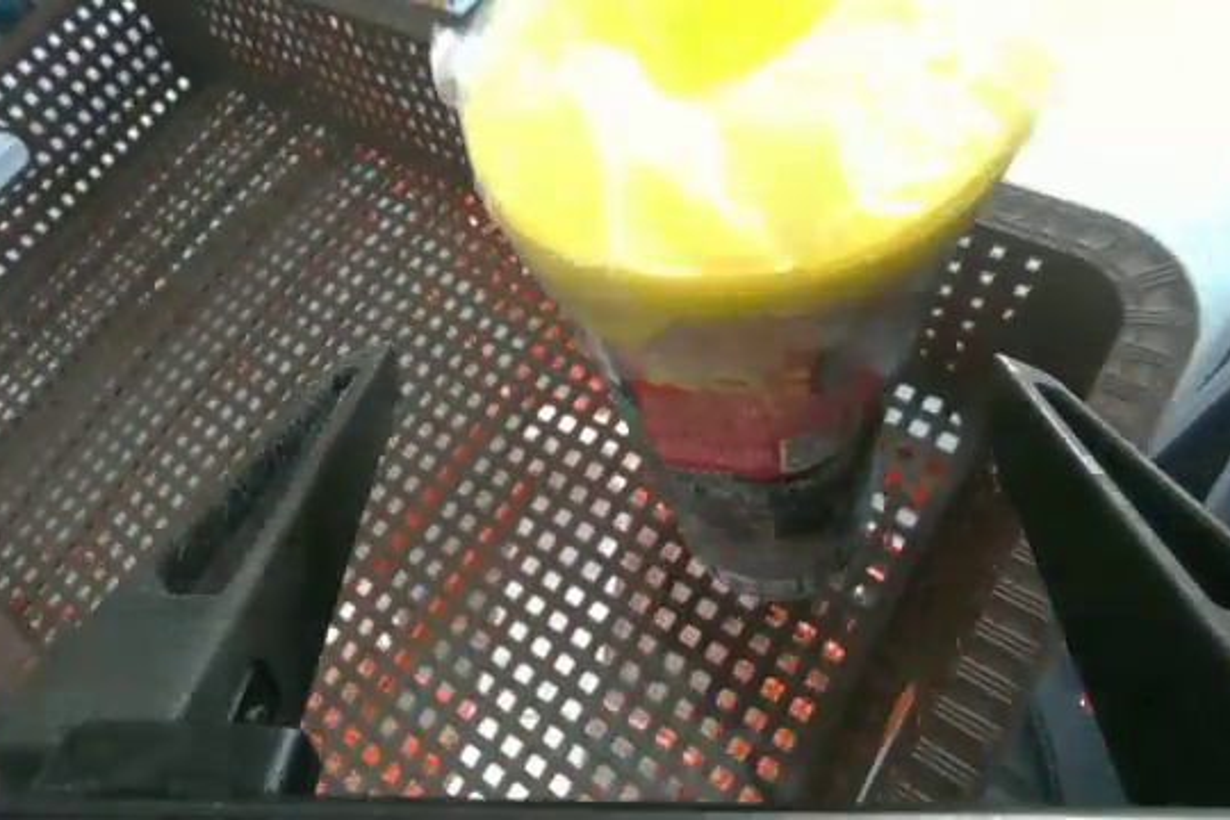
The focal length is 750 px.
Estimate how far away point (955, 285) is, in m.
0.237
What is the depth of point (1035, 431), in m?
0.111
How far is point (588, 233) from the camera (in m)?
0.077
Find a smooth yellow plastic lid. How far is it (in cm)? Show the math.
Location: (732, 146)
Edges: (472, 158), (1010, 158)
Size in the image = 1010 - 472 = 538 px
Real size ≈ 5.7 cm
Distance = focal length · real size / size in the image = 750 · 5.7 / 538 = 7.9 cm
